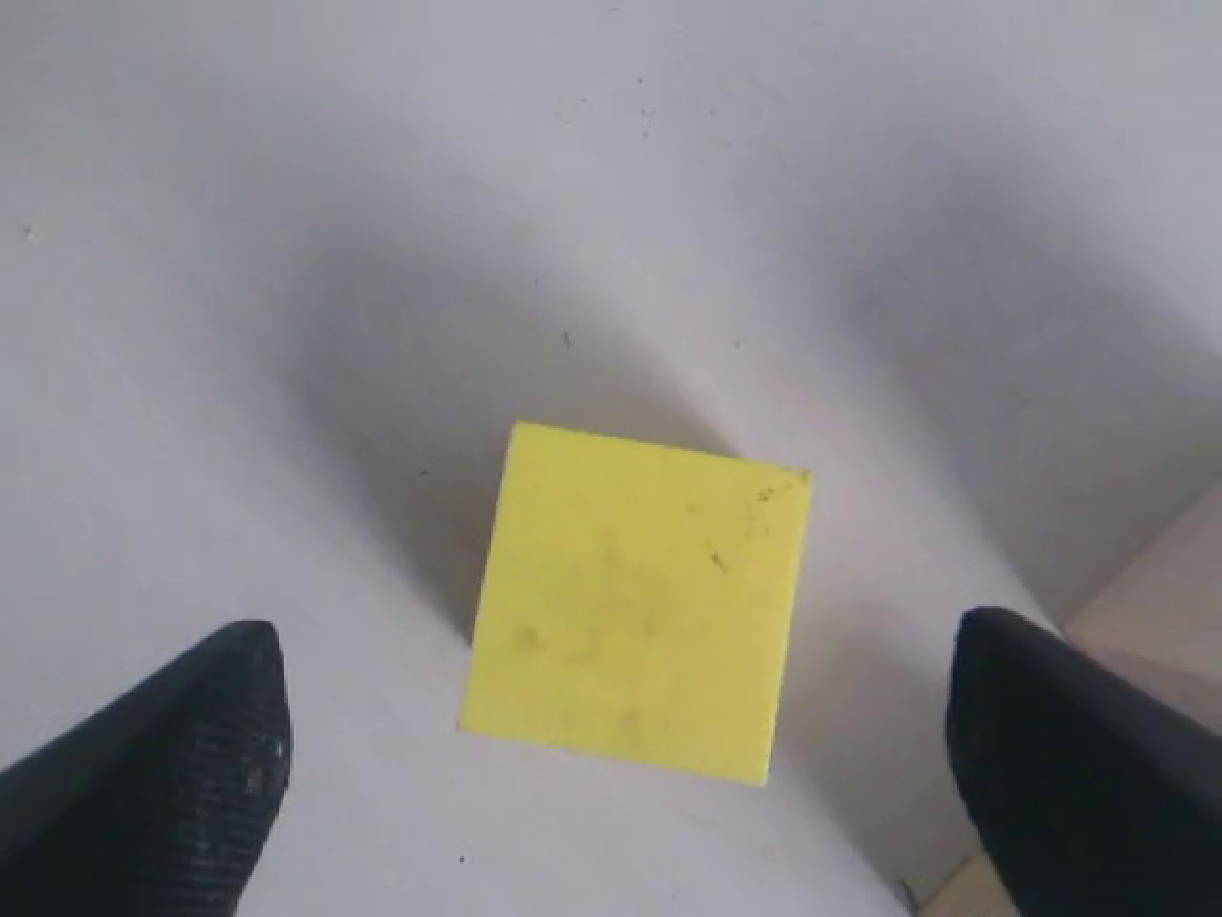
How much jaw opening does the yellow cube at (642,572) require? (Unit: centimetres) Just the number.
5.7
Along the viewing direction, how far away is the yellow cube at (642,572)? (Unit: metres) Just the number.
0.177
